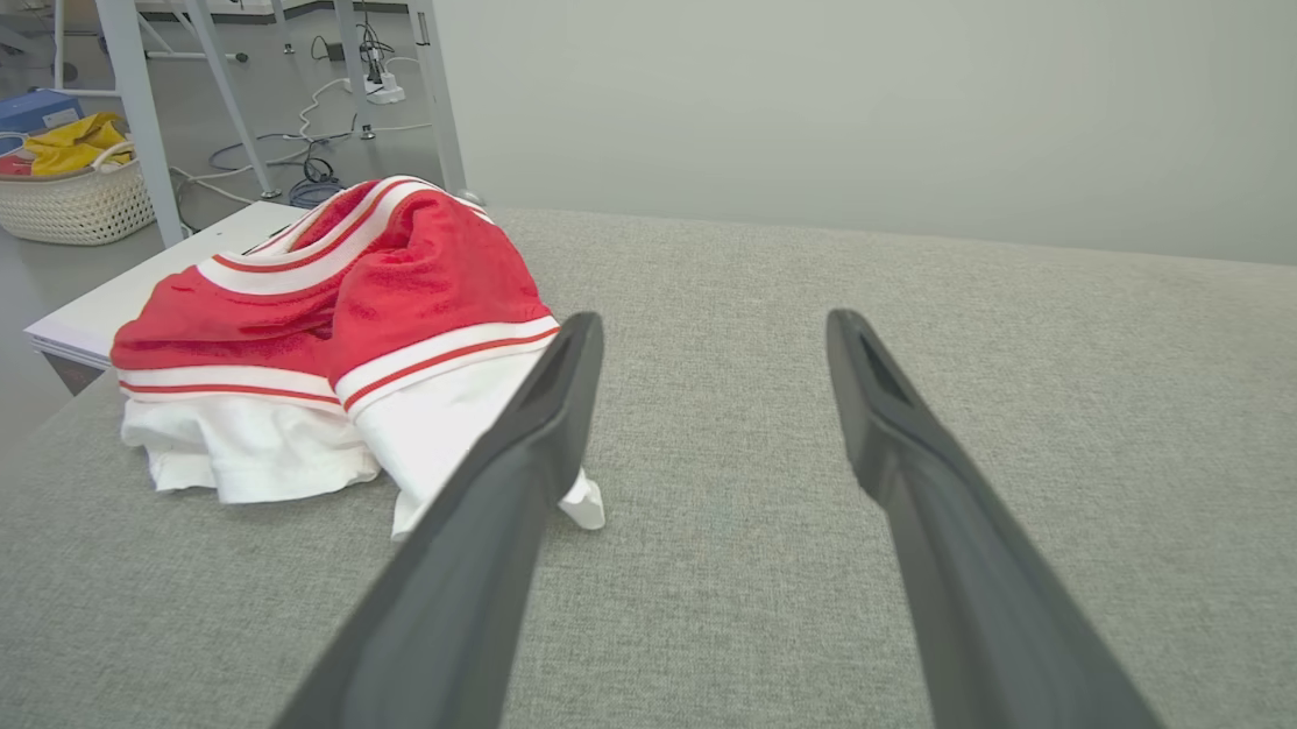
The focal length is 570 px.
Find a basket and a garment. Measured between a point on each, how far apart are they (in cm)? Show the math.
Basket: pixel (58, 198), depth ≈ 95.6 cm
Garment: pixel (333, 355), depth ≈ 23.2 cm
Gap in the image plane ≈ 99.7 cm
Depth gap = 95.6 − 23.2 = 72.4 cm
Distance = √(gap in the image plane² + depth gap²) = √(99.7² + 72.4²) = 123.2 cm
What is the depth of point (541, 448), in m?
0.076
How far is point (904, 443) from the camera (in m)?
0.076
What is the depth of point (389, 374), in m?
0.230
